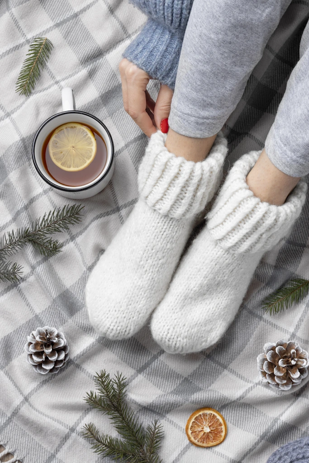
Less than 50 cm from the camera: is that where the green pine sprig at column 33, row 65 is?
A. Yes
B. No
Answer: B. No
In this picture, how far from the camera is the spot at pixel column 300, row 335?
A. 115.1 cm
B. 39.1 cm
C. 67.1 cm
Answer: C. 67.1 cm
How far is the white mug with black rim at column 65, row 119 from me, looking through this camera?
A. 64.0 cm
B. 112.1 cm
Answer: A. 64.0 cm
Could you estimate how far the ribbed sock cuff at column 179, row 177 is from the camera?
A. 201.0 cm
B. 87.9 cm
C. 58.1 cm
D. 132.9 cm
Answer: C. 58.1 cm
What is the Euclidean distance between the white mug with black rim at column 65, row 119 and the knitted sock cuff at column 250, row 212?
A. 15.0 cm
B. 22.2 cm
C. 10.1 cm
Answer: B. 22.2 cm
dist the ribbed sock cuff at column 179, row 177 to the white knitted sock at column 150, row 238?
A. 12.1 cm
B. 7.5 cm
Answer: B. 7.5 cm
